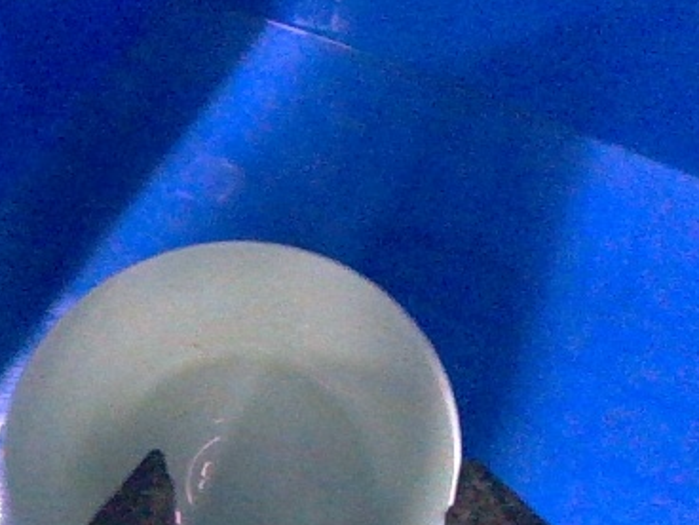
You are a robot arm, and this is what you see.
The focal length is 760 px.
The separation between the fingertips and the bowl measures 13.5 centimeters.
